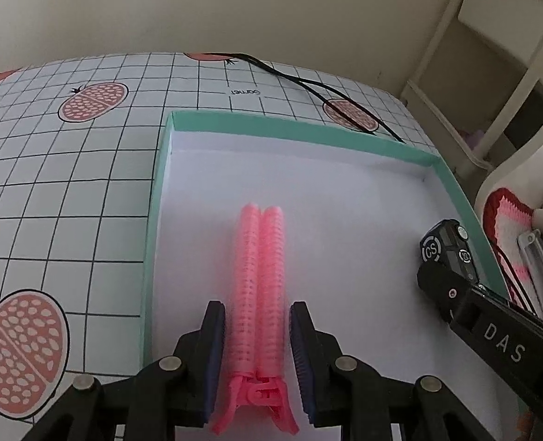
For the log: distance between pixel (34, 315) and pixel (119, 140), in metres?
0.134 m
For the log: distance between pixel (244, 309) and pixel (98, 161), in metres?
0.142 m
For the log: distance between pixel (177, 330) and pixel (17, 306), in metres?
0.090 m
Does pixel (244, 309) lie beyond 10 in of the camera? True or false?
False
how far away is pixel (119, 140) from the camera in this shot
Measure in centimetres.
18.2 cm
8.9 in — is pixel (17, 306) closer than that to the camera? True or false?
True
